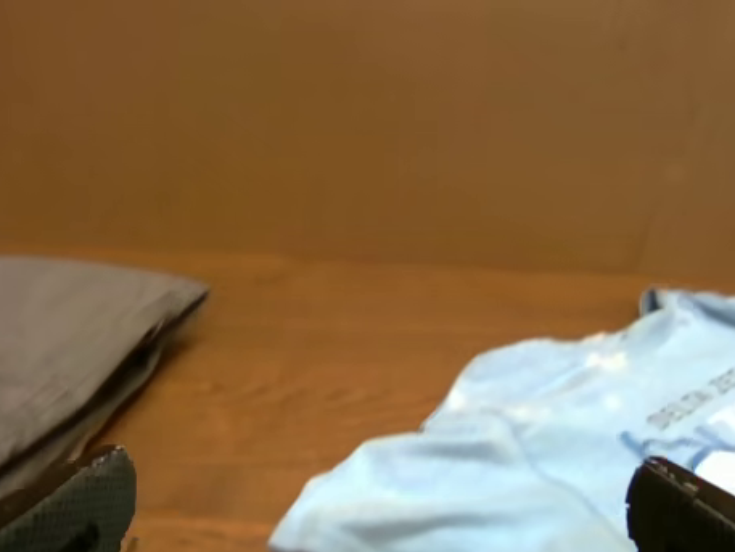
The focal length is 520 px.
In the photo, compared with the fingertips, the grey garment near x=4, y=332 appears higher.
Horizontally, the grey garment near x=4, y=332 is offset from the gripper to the left.
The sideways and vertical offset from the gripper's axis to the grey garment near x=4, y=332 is 0.235 m to the left and 0.090 m down.
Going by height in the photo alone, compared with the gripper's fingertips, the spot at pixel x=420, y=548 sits lower.
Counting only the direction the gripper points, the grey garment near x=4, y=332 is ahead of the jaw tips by 0.203 m.
